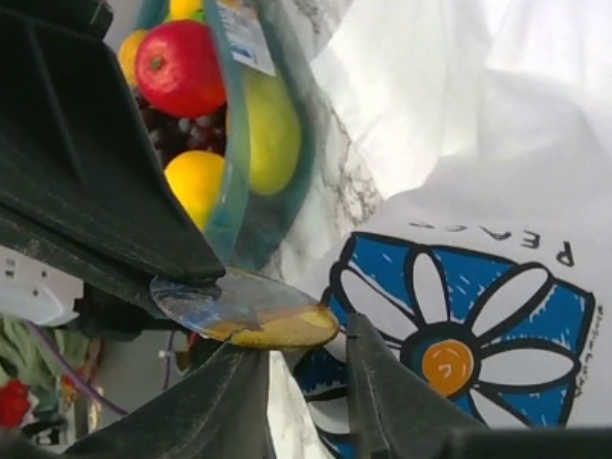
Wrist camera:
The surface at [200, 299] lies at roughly 13.8 centimeters from the camera.
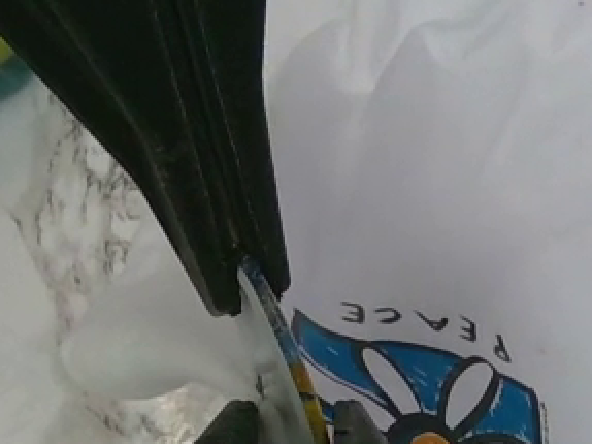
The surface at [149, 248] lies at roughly 39.6 centimeters from the camera.
